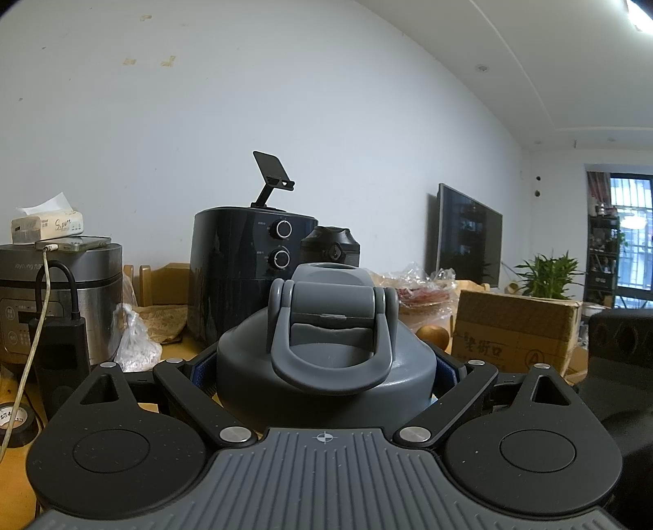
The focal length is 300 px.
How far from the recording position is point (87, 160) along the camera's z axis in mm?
656

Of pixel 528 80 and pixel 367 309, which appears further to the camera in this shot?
pixel 528 80

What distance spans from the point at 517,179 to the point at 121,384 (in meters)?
3.386

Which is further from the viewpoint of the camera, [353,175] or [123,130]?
[353,175]

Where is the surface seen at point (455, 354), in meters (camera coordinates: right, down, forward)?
(0.262, 0.160, 0.554)

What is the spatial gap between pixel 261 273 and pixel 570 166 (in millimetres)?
3586

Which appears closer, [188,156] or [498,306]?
[498,306]

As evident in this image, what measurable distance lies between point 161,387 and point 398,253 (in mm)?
1486

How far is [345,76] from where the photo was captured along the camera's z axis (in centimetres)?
118.6

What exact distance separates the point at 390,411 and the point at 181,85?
43.40 inches

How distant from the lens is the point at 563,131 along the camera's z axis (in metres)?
2.084

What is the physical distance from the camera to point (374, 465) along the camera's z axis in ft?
0.172

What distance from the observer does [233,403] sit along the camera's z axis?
3.65 inches

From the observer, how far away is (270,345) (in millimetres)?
89

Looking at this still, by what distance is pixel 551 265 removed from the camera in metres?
1.649

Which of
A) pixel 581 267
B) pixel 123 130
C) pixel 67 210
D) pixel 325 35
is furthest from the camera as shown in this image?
pixel 581 267

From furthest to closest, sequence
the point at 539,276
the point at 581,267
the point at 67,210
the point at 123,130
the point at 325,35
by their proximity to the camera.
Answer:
1. the point at 581,267
2. the point at 539,276
3. the point at 325,35
4. the point at 123,130
5. the point at 67,210

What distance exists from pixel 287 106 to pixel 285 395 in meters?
1.189

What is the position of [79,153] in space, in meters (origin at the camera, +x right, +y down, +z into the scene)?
(-0.738, -0.367, 0.635)

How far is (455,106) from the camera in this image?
1760 millimetres

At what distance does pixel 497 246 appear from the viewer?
2054 millimetres

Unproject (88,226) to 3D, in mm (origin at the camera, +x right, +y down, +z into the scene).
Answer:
(-698, -142, 691)

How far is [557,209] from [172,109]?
353.3cm
